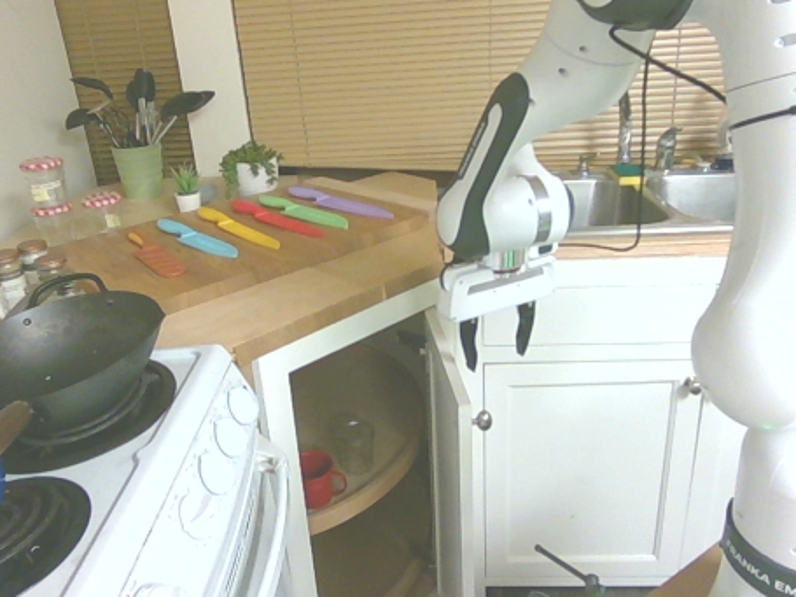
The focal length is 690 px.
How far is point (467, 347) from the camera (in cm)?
107.2
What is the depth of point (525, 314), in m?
1.08
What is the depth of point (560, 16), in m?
0.68
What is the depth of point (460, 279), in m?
0.99
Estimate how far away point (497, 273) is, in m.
1.01
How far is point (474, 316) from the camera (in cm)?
104.0
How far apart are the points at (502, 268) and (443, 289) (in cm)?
9.2
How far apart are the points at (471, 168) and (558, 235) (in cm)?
16.1
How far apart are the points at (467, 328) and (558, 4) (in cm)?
50.4
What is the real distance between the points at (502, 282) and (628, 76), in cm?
39.8
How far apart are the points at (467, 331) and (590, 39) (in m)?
0.50
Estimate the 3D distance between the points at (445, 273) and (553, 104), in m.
0.33
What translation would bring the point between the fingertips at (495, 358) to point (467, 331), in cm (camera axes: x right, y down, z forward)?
-5.2, -4.6, -5.3
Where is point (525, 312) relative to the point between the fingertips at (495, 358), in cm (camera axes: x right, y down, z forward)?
4.3, -7.4, -2.1
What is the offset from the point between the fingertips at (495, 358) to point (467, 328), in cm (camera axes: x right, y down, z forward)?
-5.3, -5.2, -5.7
